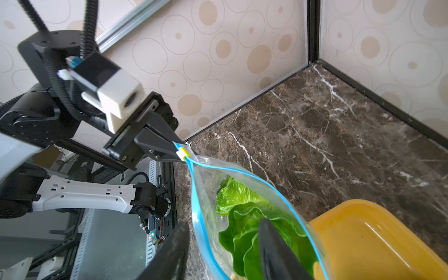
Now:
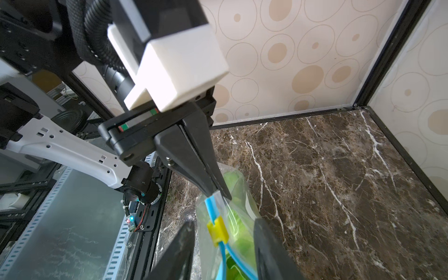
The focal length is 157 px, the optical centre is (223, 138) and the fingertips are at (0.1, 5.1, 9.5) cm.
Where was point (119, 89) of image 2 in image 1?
[105, 127]
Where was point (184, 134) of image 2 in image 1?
[151, 131]
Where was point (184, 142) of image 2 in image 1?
[153, 135]
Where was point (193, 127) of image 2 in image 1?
[154, 124]
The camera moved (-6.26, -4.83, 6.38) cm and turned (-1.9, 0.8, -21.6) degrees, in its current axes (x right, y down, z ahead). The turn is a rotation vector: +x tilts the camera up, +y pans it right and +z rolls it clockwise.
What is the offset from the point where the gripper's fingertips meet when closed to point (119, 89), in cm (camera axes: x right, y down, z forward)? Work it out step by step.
In image 1: (105, 127)
Lens distortion: small, but non-square pixels can throw off triangulation
Depth by eye ≈ 14.3 cm
Right of the camera ≈ -9.5 cm
Down from the camera ≈ -4.2 cm
Offset = (right, down, depth) - fingertips = (-9.5, -4.2, 14.3) - (0.1, 5.1, 9.5) = (-9.6, -9.3, 4.8) cm
Between the fingers? no
